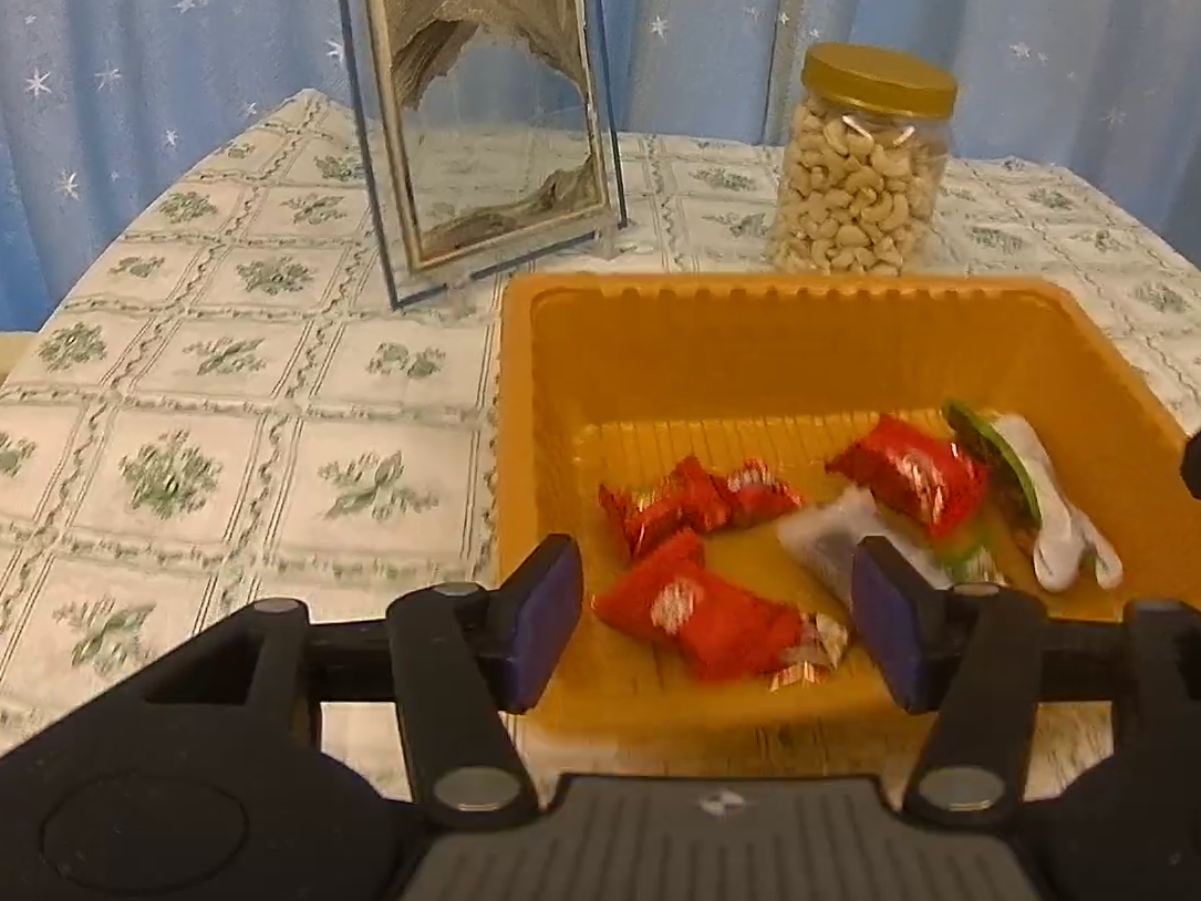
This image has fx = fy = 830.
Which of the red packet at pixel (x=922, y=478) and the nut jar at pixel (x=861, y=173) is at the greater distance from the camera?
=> nut jar
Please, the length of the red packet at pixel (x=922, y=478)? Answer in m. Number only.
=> 0.057
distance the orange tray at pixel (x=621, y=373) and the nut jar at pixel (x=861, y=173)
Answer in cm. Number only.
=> 19.3
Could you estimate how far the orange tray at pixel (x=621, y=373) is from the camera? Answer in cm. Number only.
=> 36.3
